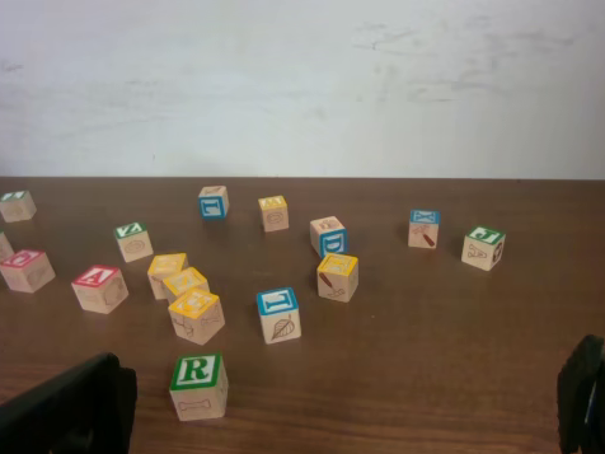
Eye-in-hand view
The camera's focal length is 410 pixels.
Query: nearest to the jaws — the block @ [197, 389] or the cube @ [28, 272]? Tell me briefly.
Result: Closest is the block.
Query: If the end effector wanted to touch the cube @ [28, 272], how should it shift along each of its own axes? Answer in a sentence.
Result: The gripper should go 295 mm left, 137 mm down and 275 mm forward.
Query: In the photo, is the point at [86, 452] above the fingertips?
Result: No.
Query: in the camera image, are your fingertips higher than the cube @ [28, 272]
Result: No.
